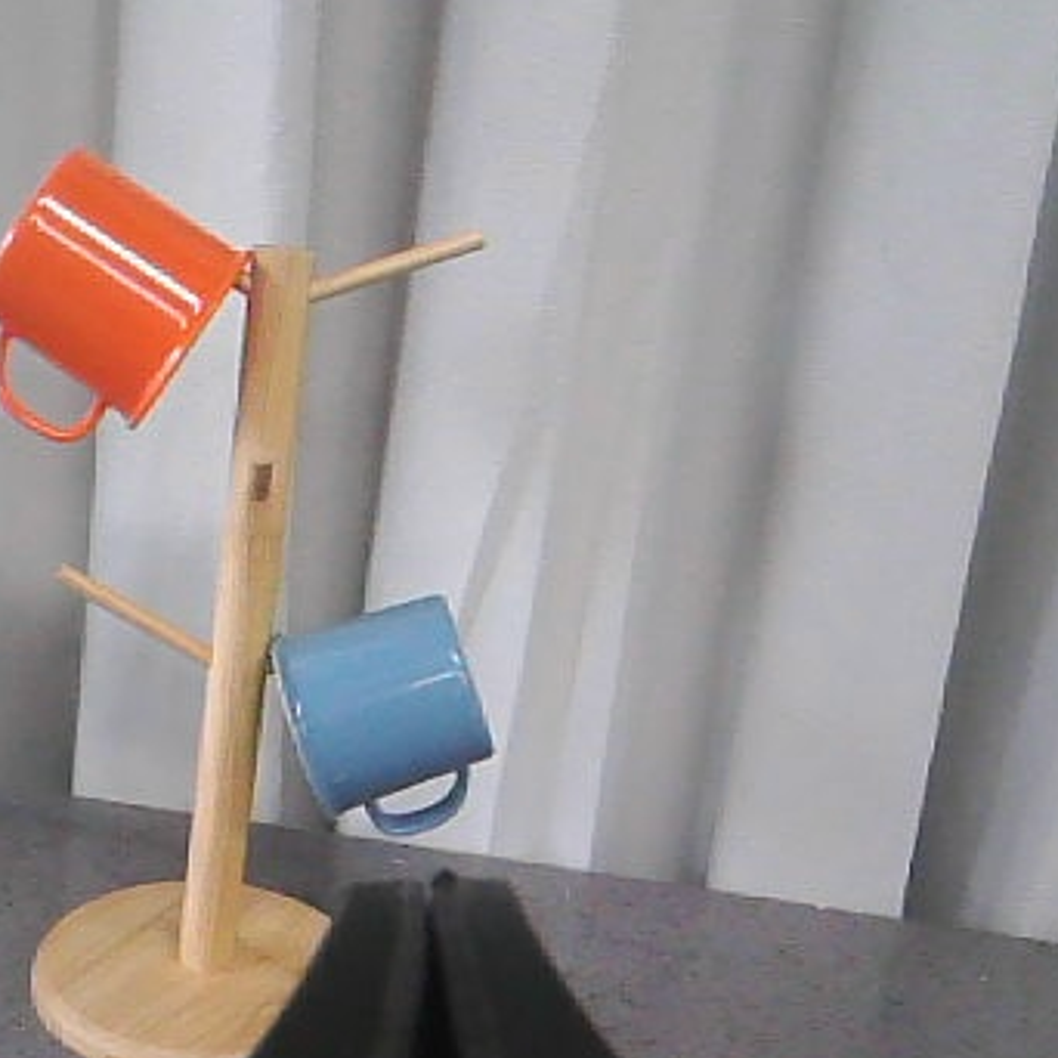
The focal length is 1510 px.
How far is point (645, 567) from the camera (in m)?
0.70
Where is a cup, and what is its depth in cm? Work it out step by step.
Pixel: (106, 279)
Endpoints: (1, 248), (176, 365)
Size in the image = sqrt((176 - 1)**2 + (365 - 248)**2) = 211 px
Actual size ~ 6.8 cm
Distance = focal length * actual size / size in the image = 1510 * 6.8 / 211 = 48.7 cm
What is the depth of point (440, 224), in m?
0.67
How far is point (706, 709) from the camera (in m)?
0.73
